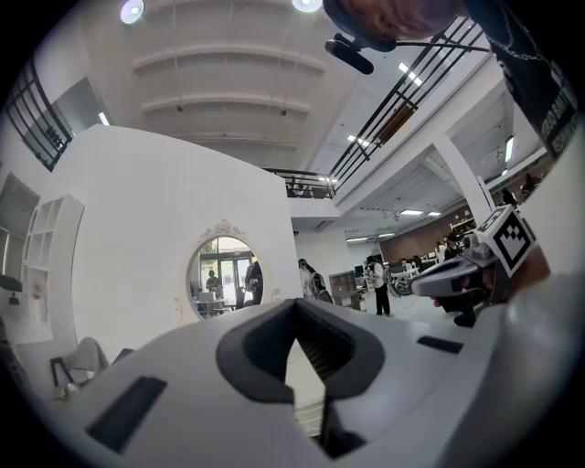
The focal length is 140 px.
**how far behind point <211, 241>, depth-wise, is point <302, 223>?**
approx. 2.50 m

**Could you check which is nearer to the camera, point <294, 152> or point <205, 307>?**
point <205, 307>

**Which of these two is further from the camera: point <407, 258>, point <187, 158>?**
point <407, 258>

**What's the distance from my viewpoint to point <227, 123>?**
approx. 3.39 m

